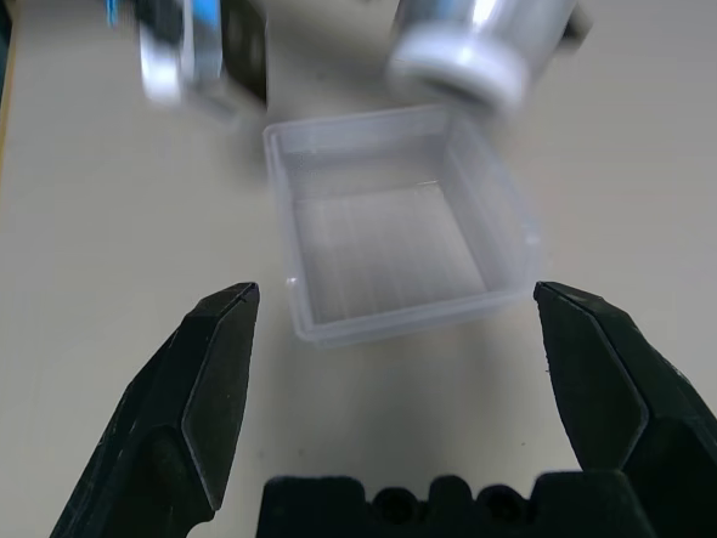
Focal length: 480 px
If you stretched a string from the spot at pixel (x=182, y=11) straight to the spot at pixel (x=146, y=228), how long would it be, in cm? 10.7
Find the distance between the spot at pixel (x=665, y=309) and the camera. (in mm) 209
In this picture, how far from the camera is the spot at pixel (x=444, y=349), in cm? 19.6
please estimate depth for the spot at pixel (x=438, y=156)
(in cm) 26.1
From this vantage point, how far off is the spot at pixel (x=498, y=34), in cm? 17.3
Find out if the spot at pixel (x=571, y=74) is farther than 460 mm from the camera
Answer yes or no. No.
